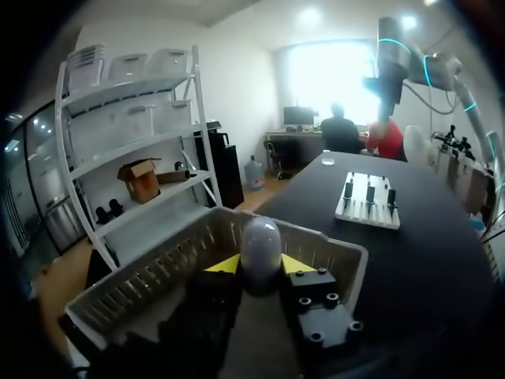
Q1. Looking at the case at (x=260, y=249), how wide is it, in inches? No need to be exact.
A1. 1

